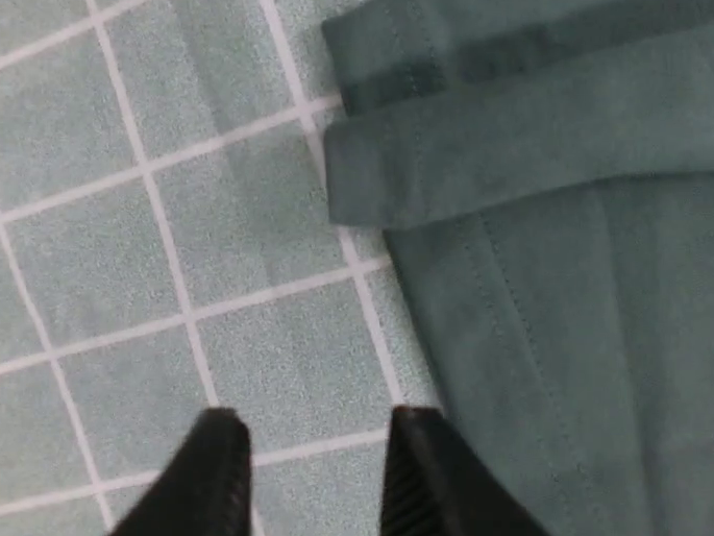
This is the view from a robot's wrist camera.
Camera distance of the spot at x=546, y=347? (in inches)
It's roughly 8.2 inches from the lens.

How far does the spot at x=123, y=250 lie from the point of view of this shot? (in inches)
That's 9.3 inches.

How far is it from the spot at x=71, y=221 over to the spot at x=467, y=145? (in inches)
Close to 4.1 inches.

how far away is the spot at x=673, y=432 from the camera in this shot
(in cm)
About 20.4 centimeters from the camera.

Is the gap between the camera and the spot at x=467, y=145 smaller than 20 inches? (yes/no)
yes

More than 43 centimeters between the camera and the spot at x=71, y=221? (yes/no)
no

